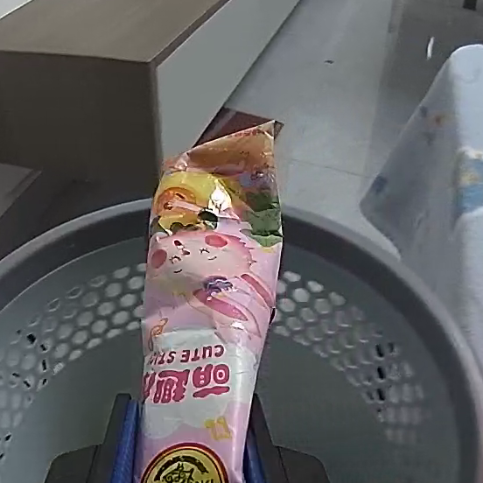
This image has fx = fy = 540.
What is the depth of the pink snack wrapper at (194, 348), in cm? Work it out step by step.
Real size ≈ 2.7 cm
Endpoints: (142, 344), (262, 355)
Apparent size = √((262 - 142)² + (355 - 344)²) = 121 px
Depth = focal length · real size / apparent size = 540 · 2.7 / 121 = 12.0 cm
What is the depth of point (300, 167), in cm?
106.6
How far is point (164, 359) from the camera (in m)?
0.12
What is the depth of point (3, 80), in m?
0.68
